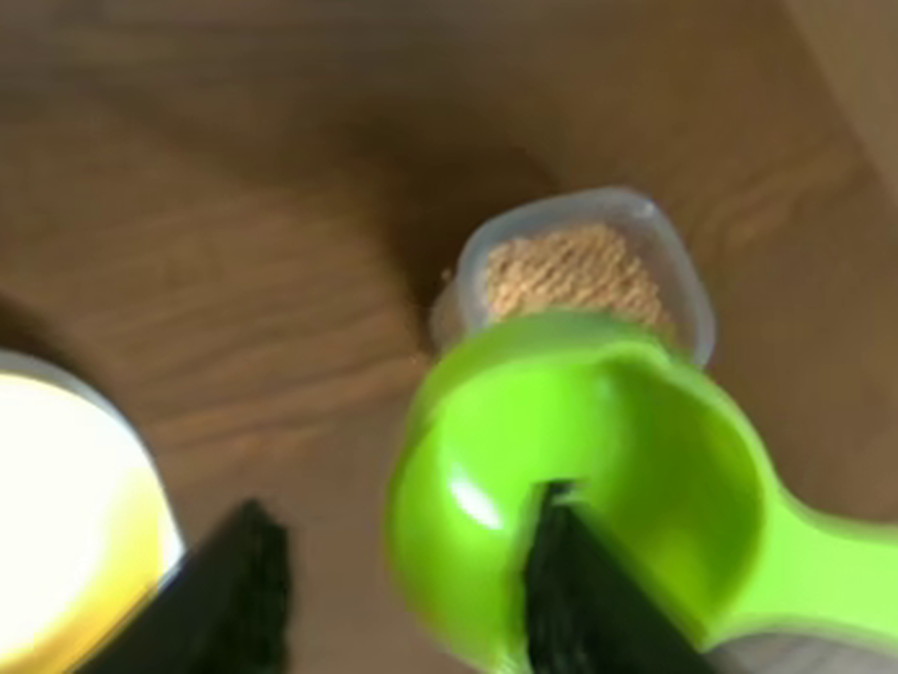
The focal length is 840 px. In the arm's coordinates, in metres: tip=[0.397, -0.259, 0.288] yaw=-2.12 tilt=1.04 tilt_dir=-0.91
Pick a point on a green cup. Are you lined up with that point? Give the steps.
Green cup: at (563, 401)
Going straight down, the gripper lands at: (34, 635)
Error right in the picture ≈ 0.019 m
Error up in the picture ≈ 0.017 m
Picture right, in the arm's axes = (cos(yaw), sin(yaw)) = (cos(-2.12), sin(-2.12)) = (-0.522, -0.853)
Picture up, in the arm's axes = (-sin(yaw), cos(yaw)) = (0.853, -0.522)
Move = error right * picture right + error up * picture up = 0.019 * (-0.522, -0.853) + 0.017 * (0.853, -0.522) = (0.005, -0.025) m
New position = tip + move = (0.397, -0.259) + (0.005, -0.025) = (0.402, -0.284) m
Distance to move = sqrt(0.005^2 + (-0.025)^2) = 0.025 m
Lined up (within 0.02 m)? 0.025 >= 0.02, so no
